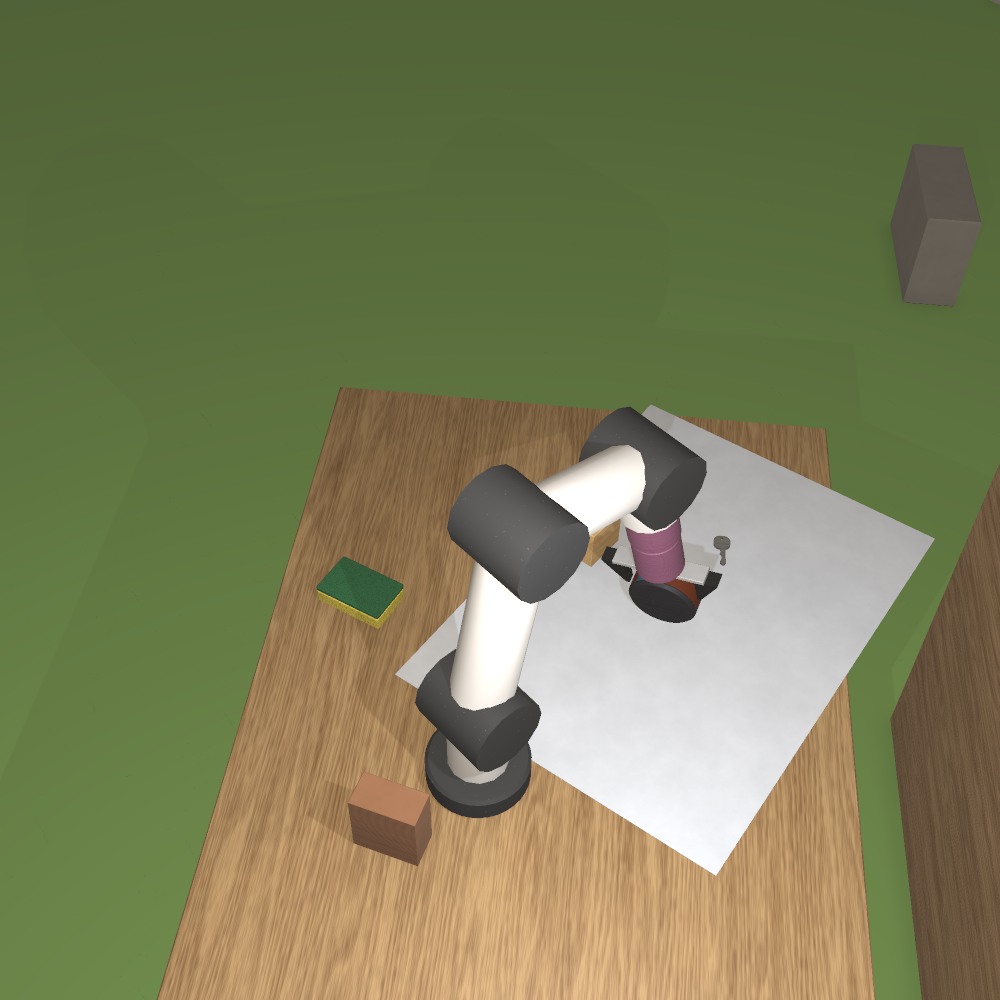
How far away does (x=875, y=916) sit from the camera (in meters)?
2.109

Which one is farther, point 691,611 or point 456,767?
point 691,611

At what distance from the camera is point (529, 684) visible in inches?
60.47

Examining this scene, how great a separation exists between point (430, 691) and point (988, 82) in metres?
3.453

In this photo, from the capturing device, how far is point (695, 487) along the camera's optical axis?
4.394 ft

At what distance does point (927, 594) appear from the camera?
2579 millimetres

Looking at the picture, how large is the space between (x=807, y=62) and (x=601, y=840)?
10.898 ft

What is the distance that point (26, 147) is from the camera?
12.055ft

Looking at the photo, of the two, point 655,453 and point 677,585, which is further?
point 677,585

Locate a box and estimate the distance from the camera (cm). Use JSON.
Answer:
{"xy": [390, 818], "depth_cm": 131.6}

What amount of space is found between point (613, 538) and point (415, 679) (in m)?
0.332

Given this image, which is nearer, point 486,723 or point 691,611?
point 486,723

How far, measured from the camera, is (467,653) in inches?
50.06

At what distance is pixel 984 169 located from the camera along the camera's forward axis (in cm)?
365.0

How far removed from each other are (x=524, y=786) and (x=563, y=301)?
78.06 inches

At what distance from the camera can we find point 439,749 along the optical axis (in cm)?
143.2

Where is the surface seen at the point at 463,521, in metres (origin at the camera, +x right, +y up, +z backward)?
(-0.034, -0.020, -1.183)

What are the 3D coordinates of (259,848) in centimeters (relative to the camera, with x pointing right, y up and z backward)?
(-26.3, -38.1, -138.6)

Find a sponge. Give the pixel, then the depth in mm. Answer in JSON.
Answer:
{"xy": [360, 592], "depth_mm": 1597}
